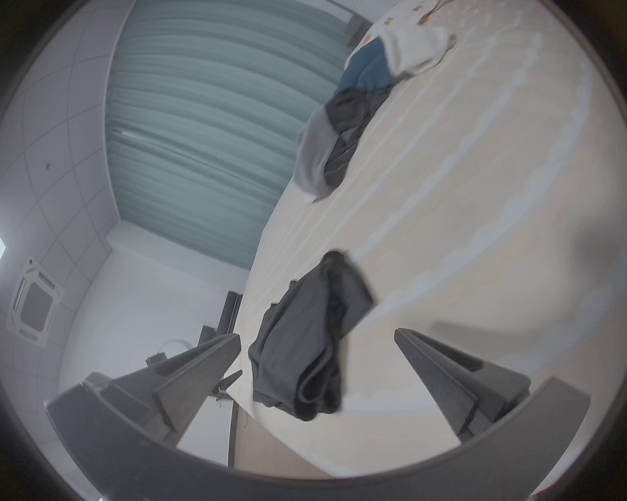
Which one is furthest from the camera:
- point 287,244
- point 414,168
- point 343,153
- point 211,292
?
point 211,292

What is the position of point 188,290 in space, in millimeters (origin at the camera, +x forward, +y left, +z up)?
(2372, 2063, -661)

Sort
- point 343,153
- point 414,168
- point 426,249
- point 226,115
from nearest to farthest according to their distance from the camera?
point 426,249
point 414,168
point 343,153
point 226,115

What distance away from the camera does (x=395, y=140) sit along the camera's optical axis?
20.8 centimetres

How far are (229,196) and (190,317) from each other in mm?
1954

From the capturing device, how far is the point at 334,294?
191mm

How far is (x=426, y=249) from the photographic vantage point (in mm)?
123

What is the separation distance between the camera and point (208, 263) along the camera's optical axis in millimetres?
2511

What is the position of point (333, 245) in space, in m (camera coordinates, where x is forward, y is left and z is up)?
(0.269, -0.033, 0.008)

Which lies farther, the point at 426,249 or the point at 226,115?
the point at 226,115

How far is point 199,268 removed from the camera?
94.04 inches

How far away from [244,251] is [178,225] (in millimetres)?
1088

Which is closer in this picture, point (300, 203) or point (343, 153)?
point (343, 153)

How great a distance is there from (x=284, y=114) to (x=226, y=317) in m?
2.620

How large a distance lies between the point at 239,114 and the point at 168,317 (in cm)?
282.3

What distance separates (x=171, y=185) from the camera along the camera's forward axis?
5.265ft

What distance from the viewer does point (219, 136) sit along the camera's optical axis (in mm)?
1276

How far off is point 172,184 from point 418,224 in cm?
243.9

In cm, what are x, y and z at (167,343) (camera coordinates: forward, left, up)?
(177.9, 210.2, -134.2)

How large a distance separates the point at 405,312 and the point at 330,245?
6.84 inches

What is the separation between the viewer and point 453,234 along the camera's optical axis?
0.343 ft

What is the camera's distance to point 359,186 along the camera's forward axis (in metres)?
0.259

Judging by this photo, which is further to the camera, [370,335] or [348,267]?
[348,267]
